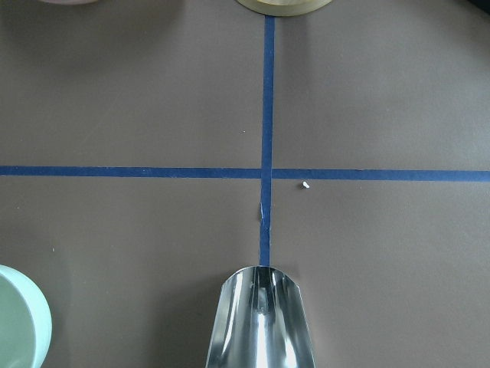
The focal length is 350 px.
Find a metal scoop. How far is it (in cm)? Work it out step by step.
Position in the image: (261, 329)
Opposite edges: (215, 317), (304, 317)
Apparent span = 304 - 215 = 89 px
True span: about 8.0 cm
Distance = focal length * true span / apparent span = 350 * 8.0 / 89 = 31.5 cm
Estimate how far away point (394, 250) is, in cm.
33.1
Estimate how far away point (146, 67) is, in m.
0.36
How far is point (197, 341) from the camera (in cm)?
34.2
